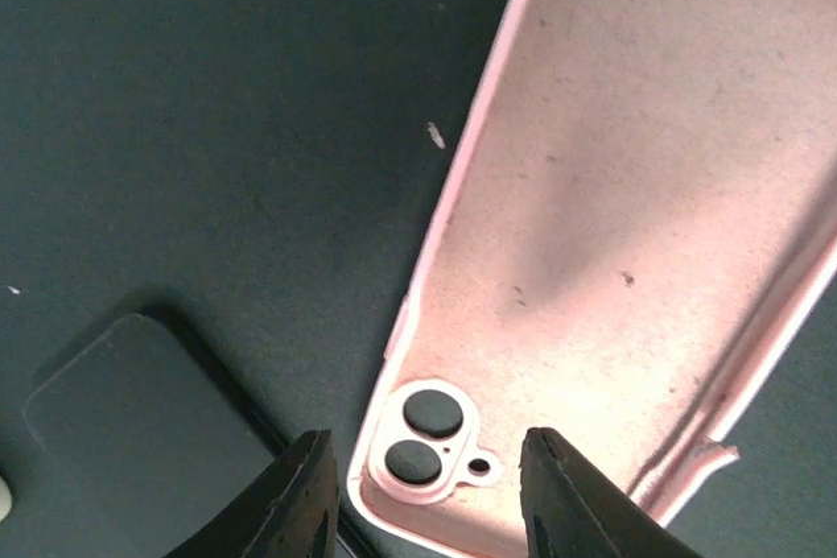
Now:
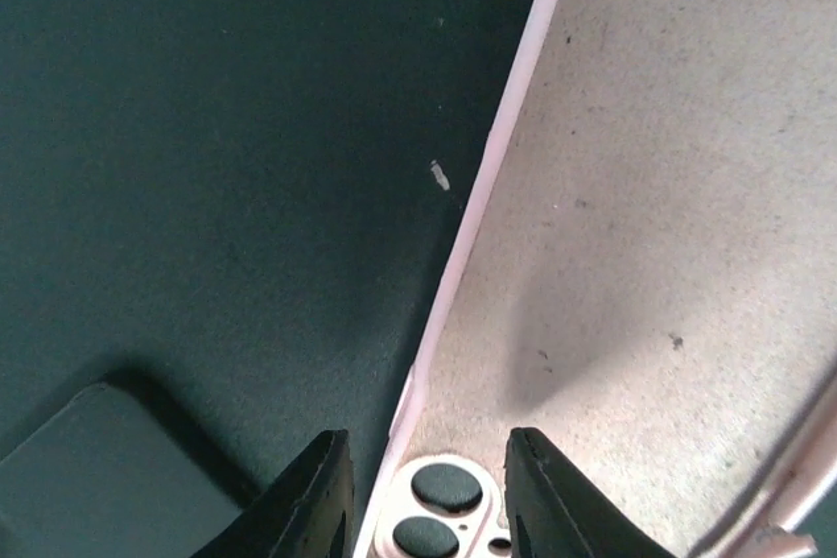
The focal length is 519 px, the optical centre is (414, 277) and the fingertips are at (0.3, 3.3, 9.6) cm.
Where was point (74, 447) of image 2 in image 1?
[109, 372]
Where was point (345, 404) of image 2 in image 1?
[346, 337]
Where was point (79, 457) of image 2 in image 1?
[113, 381]
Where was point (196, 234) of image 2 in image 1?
[226, 184]
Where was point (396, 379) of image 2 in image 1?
[392, 312]
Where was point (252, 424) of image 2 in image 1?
[265, 356]
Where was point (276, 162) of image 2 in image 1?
[299, 123]
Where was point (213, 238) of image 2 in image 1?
[241, 188]
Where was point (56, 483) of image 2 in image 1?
[90, 405]
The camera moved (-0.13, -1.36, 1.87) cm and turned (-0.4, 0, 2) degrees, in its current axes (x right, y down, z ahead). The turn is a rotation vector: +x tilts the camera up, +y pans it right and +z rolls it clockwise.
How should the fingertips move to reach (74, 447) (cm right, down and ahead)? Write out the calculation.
Match in image 1: (109, 372)
Lens distortion: small
With the camera's turn undone = (109, 372) rotated by (0.4, 0, -2) degrees = (113, 379)
Disparity in y = 379 − 447 = -68 px
Pixels from centre = 379 − 277 = 102 px
Depth = (focal length × move down − pixels from centre × move ahead) / disparity = (519 × (-1.36) − 102 × 1.87) / (-68) = (-705.84 − 190.74) / (-68) = -896.58 / (-68) = 13.2 cm
Right of the camera ≈ -8.8 cm
Down from the camera ≈ 4.4 cm
Offset = (right, down, depth) − fingertips = (-8.8, 4.4, 13.2) − (0.3, 3.3, 9.6) = (-9.1, 1.1, 3.6) cm
Would the fingertips close on that exact spot? no
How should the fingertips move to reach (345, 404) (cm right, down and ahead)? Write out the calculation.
Match in image 1: (346, 337)
Lens distortion: small
With the camera's turn undone = (346, 337) rotated by (0.4, 0, -2) degrees = (348, 336)
Disparity in y = 336 − 404 = -68 px
Pixels from centre = 336 − 277 = 59 px
Depth = (focal length × move down − pixels from centre × move ahead) / disparity = (519 × (-1.36) − 59 × 1.87) / (-68) = (-705.84 − 110.33) / (-68) = -816.17 / (-68) = 12.0 cm
Right of the camera = (x − centre x) × depth / focal length = (345 − 414) × 12.0 / 519 = -1.6 cm
Down from the camera = (y − centre y) × depth / focal length = (404 − 277) × 12.0 / 519 = 2.9 cm
Offset = (right, down, depth) − fingertips = (-1.6, 2.9, 12.0) − (0.3, 3.3, 9.6) = (-1.9, -0.4, 2.4) cm
Would the fingertips close on that exact spot? no
